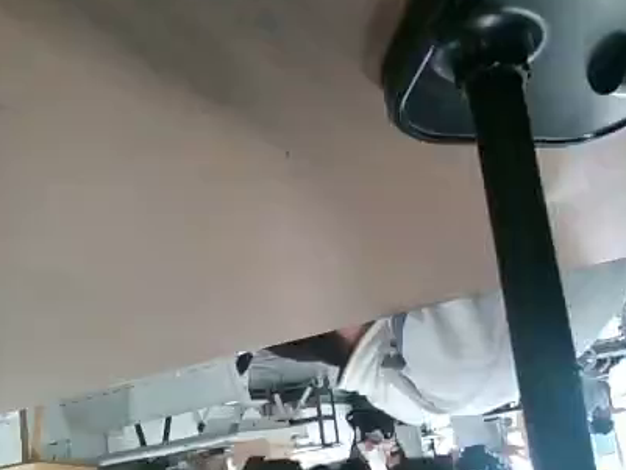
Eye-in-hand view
Input: Farther one, point (83,167) or point (206,21)?
Output: point (83,167)
Input: Tell me how far into the scene point (567,32) sits, measured from the camera. (Unit: metres) Roughly is fine. Digits only.
Output: 0.20
Input: Next, the distance between point (434,41) and point (206,21). (Unit: metres) Roughly is fine. Digits only.
Output: 0.07
Input: Guess how far point (14,55) is from the lens. (Unit: metres) Roughly is fine. Digits only.
Output: 0.21
Input: Depth to point (225,384), please. (Unit: metres) Roughly is fine. Digits only.
Output: 3.38
Input: Could you estimate how much farther point (175,277) is from the camera than point (434,41)? (Unit: metres) Roughly is fine. Digits only.
Output: 0.23
Input: What is the Euclidean distance between point (175,277) and point (567,32)? (Unit: metres) Roughly is fine. Digits only.
Output: 0.31
